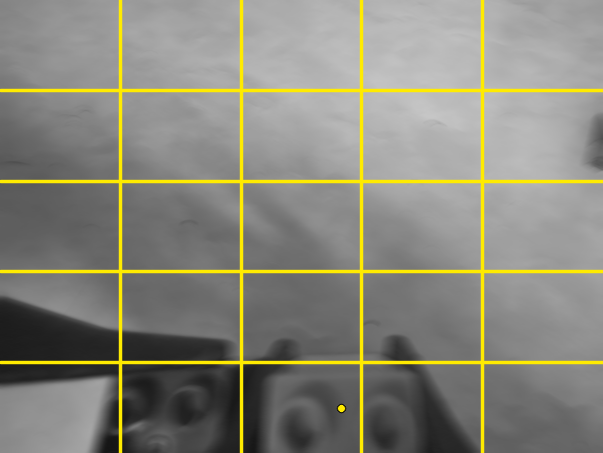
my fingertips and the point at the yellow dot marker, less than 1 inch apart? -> no
